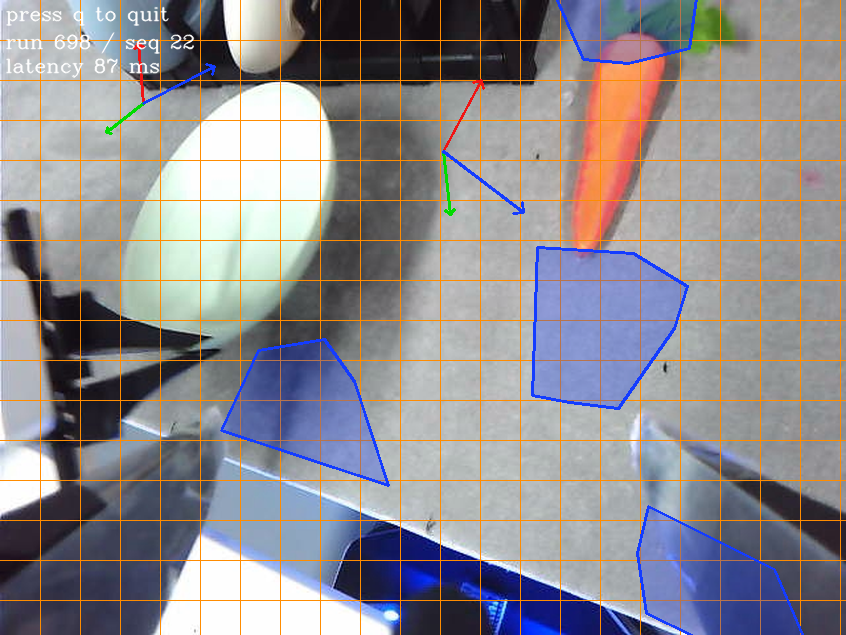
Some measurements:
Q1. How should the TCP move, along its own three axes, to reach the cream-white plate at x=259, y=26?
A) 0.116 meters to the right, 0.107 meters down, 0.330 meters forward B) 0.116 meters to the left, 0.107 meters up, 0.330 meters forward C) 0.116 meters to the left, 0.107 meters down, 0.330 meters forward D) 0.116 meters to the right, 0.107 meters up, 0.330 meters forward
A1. B) 0.116 meters to the left, 0.107 meters up, 0.330 meters forward

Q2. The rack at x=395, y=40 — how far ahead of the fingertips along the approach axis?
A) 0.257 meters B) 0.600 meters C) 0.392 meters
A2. C) 0.392 meters

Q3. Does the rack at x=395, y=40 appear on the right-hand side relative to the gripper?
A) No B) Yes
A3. A) No

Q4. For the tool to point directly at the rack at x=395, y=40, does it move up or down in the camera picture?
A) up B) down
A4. A) up

